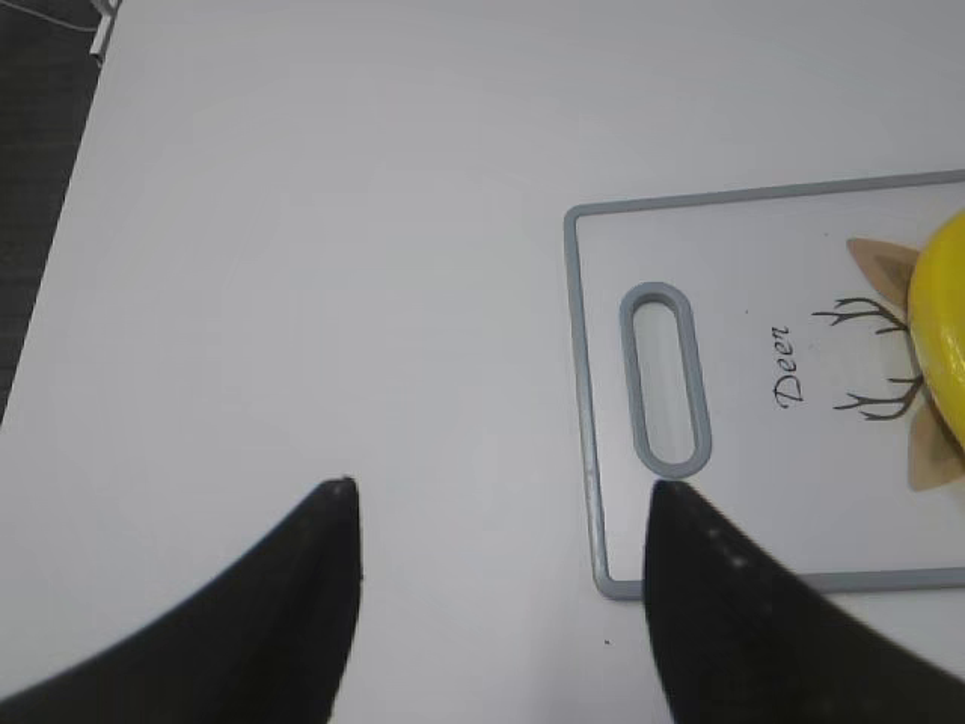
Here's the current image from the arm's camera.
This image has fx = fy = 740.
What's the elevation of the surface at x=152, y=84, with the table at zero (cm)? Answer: About 0.0 centimetres
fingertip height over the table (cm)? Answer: About 28.0 centimetres
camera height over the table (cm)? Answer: About 40.2 centimetres
